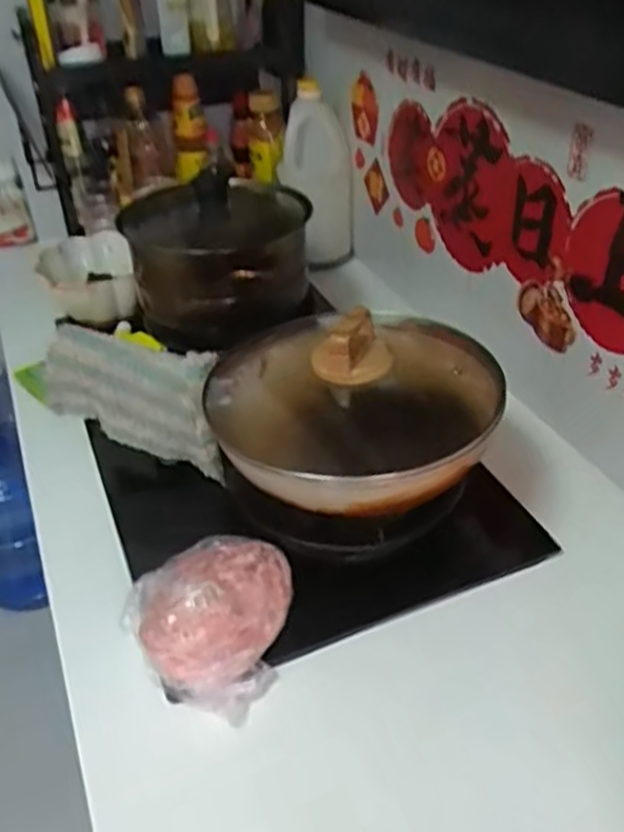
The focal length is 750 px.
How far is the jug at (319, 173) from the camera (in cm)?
126.9
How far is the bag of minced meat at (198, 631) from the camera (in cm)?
64.0
